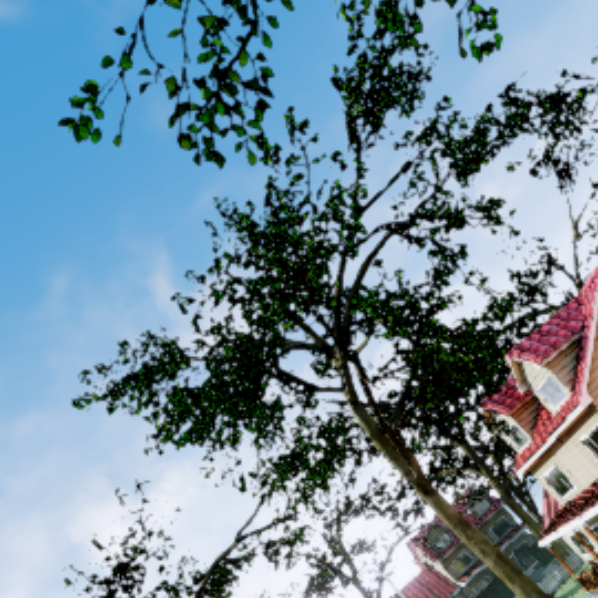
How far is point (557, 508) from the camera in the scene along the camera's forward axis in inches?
1211

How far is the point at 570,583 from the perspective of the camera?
1376 inches

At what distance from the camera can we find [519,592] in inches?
1307

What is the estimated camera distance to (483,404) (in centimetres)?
2707

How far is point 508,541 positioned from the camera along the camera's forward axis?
57247mm

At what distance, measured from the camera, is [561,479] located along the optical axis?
88.6 feet

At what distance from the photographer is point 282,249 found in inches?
1073

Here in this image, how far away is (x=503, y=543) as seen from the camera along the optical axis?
57451 mm

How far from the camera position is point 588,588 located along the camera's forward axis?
2616 centimetres
